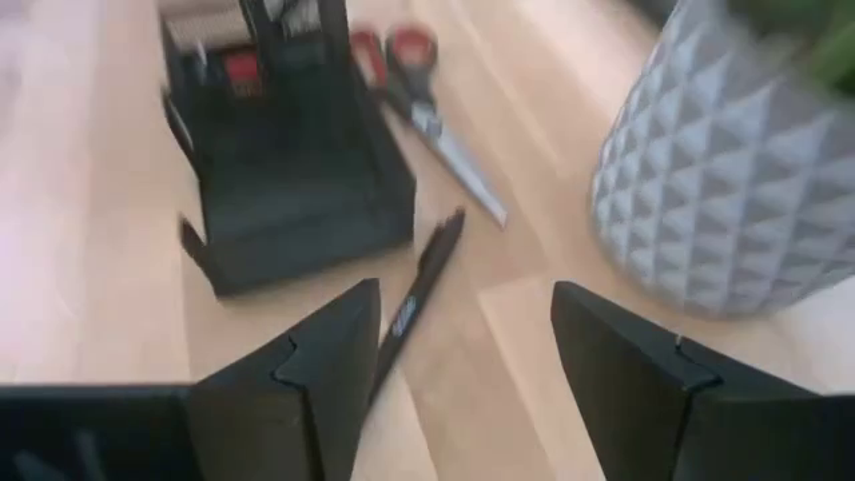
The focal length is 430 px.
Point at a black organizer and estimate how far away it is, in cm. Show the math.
Pixel: (307, 182)
Edge pixels: (186, 155), (385, 125)
Size in pixels = sqrt((385 - 186)^2 + (155 - 125)^2) = 201 px
True size ≈ 11.9 cm
Depth = focal length * true size / size in pixels = 430 * 11.9 / 201 = 25.5 cm
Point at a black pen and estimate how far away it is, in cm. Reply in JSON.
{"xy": [437, 251], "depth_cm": 22.9}
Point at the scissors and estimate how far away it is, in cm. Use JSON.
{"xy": [398, 71], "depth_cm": 30.5}
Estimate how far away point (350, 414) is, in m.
0.08
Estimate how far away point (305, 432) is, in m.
0.06
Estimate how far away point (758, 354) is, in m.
0.21
